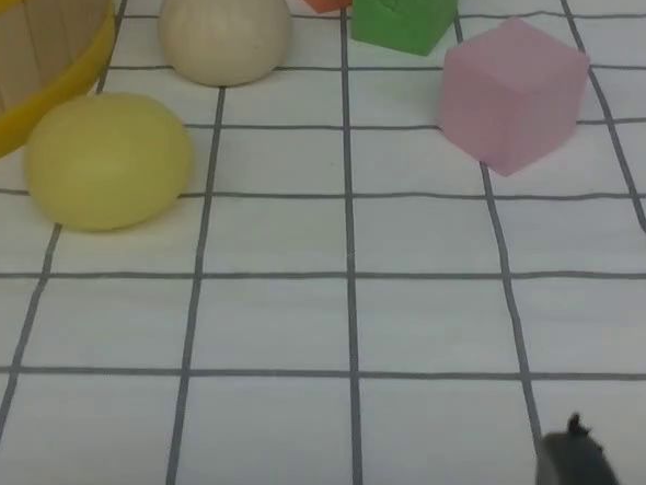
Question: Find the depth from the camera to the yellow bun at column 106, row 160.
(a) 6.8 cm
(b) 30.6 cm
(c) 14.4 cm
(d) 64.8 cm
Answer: (b)

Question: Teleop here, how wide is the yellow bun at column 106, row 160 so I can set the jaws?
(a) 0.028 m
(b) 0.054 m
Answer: (b)

